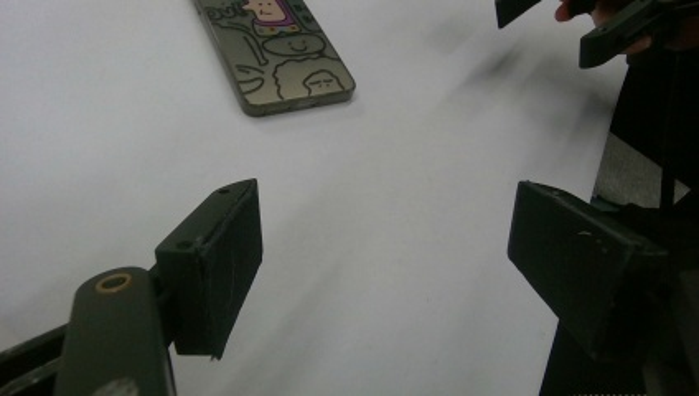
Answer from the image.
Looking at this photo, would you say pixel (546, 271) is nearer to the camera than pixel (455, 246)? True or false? true
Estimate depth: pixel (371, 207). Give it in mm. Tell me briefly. Roughly 210 mm from the viewpoint.
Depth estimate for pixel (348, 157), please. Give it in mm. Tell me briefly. 225 mm.
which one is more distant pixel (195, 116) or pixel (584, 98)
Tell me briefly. Pixel (584, 98), I'd say.
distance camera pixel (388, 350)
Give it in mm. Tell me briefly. Depth: 170 mm.
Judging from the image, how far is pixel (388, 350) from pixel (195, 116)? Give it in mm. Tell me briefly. Straight line: 168 mm.
